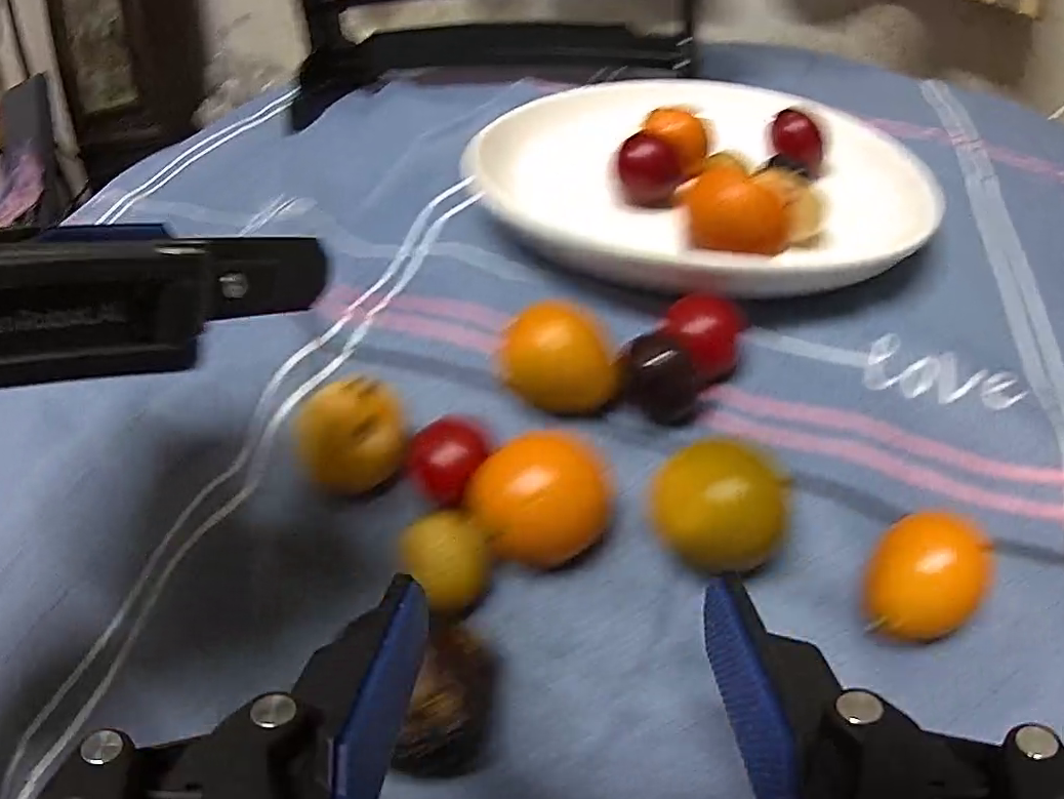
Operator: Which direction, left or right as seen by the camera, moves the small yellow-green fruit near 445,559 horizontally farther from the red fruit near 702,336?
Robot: left
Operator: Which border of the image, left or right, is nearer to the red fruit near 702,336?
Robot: right
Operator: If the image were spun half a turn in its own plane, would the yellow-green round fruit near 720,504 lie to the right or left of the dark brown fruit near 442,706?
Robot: left
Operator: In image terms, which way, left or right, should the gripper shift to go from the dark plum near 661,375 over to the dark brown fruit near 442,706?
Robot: left
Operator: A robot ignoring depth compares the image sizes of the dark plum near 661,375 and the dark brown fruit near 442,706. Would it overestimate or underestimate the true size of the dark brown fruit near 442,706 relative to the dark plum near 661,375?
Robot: overestimate
